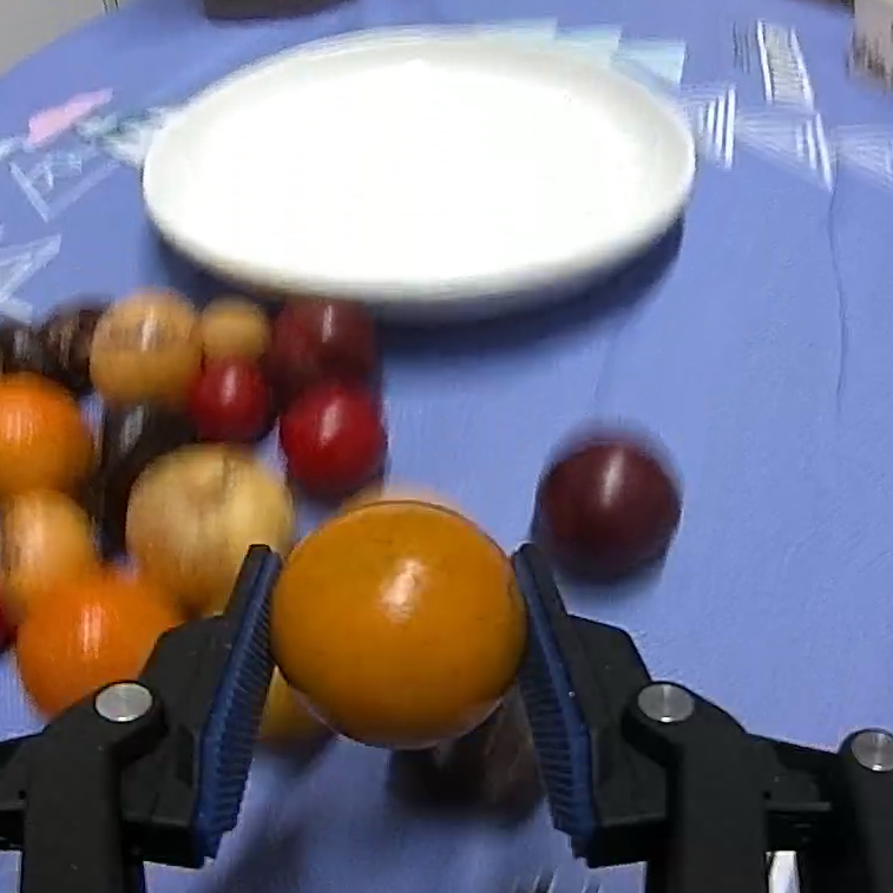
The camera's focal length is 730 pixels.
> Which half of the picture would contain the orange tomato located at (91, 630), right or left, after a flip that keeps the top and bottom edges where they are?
Right
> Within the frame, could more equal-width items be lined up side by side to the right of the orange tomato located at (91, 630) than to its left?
Yes
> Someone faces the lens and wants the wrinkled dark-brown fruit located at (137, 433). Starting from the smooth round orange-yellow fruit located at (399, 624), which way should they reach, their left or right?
Right
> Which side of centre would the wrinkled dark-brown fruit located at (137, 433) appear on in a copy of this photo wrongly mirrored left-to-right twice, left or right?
Left
